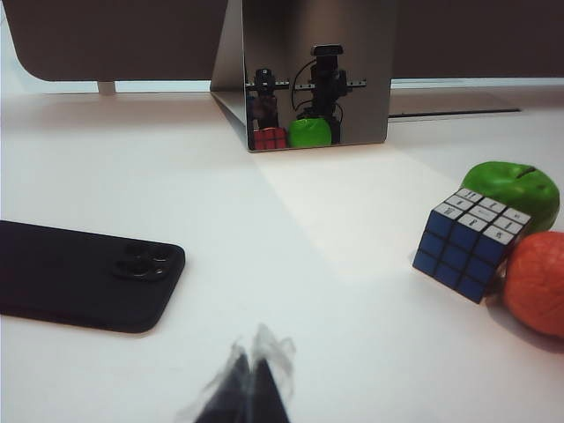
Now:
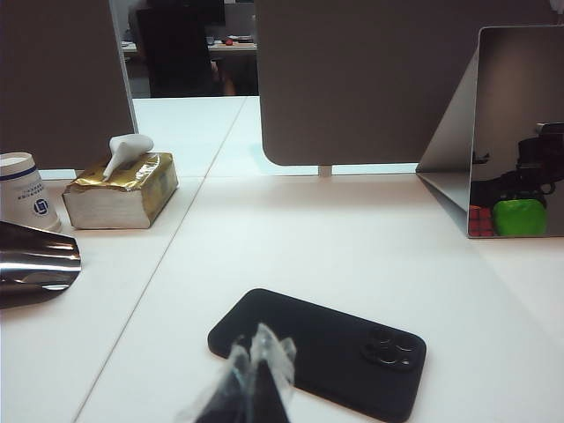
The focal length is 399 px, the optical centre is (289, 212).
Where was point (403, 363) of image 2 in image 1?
[156, 273]
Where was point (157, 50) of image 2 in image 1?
out of view
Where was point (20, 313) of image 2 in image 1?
out of view
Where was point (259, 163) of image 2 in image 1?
[22, 79]
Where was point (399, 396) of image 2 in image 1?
[146, 304]
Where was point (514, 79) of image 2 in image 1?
out of view
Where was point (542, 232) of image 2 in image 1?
[312, 143]
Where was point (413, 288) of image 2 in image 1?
[186, 202]
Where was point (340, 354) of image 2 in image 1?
[87, 276]
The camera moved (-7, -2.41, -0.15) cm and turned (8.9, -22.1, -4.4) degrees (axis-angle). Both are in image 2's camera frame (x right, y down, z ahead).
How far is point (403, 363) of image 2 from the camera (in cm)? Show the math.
In image 1: (156, 273)
Lens distortion: small
With the camera's turn undone = (156, 273) rotated by (-8.9, 22.1, 4.4) degrees = (306, 330)
Disparity in x = 306 − 403 = -97 px
Pixels from centre = 306 − 289 = 17 px
Depth = (focal length × move right − pixels from centre × move ahead) / disparity = (399 × (-7) − 17 × (-0.15)) / (-97) = (-2793 − (-2.55)) / (-97) = -2790.45 / (-97) = 28.8 cm
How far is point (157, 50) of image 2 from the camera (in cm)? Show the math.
In image 1: out of view, so can't triangulate
Depth by eye ≈ 237.2 cm
